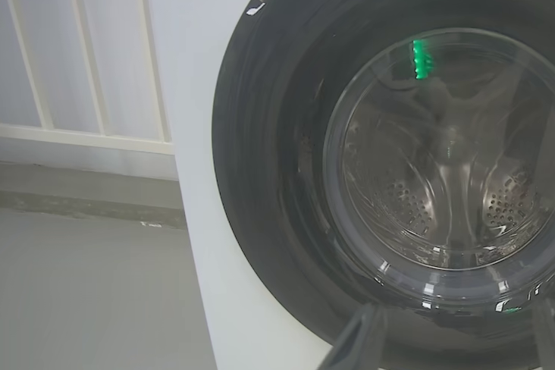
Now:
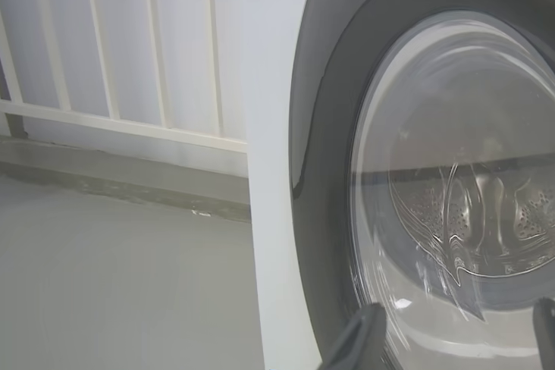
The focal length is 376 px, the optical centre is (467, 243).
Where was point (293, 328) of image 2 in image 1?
[248, 342]
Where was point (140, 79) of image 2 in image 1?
[73, 85]
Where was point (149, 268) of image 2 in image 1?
[95, 288]
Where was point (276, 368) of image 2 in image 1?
out of view
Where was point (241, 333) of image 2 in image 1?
[199, 351]
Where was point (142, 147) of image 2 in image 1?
[81, 158]
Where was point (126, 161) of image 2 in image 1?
[65, 174]
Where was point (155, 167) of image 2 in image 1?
[97, 178]
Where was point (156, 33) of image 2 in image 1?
[86, 34]
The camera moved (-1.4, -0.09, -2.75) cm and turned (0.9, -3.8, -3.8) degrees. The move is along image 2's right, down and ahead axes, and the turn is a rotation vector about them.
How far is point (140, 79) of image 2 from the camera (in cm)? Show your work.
Same point in image 1: (73, 85)
Lens distortion: too large to triangulate
Depth ~ 105.0 cm
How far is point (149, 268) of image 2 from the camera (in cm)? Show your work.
Same point in image 1: (95, 288)
Lens distortion: too large to triangulate
Depth ~ 91.2 cm
